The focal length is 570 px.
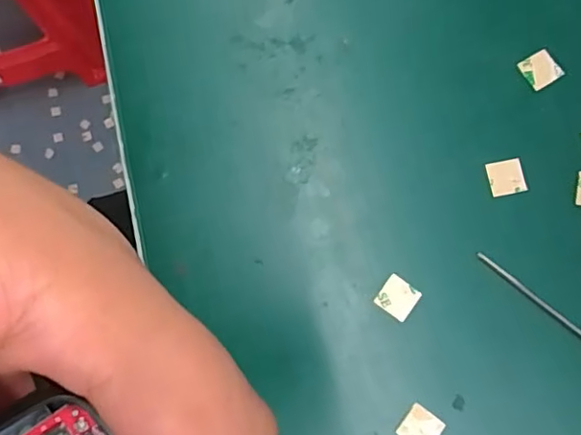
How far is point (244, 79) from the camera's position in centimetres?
26.4

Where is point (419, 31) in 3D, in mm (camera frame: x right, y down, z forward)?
(60, -87, 264)

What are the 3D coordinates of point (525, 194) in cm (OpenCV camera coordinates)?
(10.4, -1.0, 25.1)

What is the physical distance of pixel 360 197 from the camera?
25.3 centimetres

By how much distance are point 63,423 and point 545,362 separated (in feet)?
0.65

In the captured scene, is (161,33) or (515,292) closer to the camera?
(515,292)

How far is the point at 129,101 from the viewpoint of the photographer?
0.26 metres

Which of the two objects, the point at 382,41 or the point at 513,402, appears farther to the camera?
the point at 382,41

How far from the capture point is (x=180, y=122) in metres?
0.26

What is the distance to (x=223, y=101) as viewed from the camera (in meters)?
0.26

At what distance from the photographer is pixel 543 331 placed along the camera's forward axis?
238mm

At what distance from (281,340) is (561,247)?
0.420ft

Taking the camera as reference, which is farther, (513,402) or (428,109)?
(428,109)

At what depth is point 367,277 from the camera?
0.809ft

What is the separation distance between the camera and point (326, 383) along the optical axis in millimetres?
240

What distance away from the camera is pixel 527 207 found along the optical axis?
250 millimetres

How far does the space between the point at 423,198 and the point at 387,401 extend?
0.291 feet

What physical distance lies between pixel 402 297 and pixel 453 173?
0.06m

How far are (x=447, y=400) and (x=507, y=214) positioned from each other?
3.34 inches

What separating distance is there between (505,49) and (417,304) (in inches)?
4.96

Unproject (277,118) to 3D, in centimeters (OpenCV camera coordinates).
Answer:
(-0.6, -4.6, 26.0)
